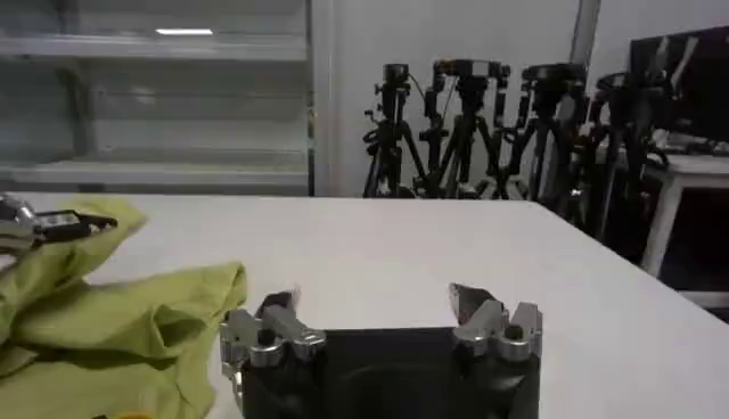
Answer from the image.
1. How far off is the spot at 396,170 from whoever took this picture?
116.6 cm
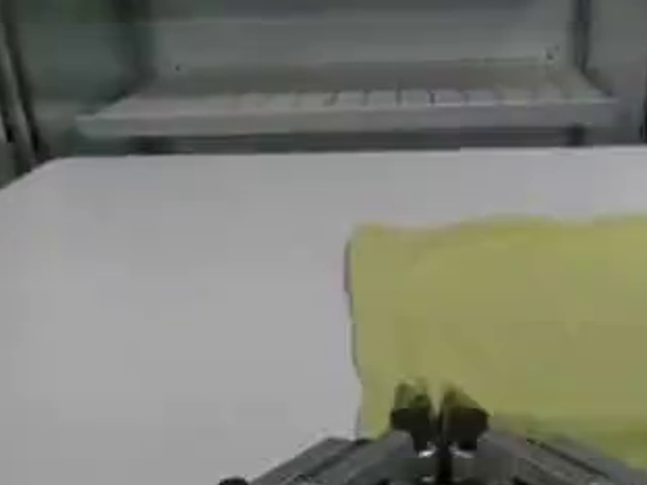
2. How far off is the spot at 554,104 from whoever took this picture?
107.9 cm
